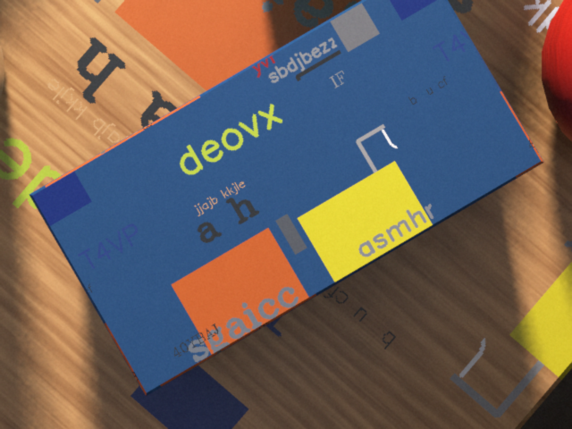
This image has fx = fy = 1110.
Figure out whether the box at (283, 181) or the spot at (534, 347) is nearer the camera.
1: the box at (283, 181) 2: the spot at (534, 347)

1

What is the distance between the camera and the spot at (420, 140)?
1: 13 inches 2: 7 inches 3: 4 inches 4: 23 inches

1

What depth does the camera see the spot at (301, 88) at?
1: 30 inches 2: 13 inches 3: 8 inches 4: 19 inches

2

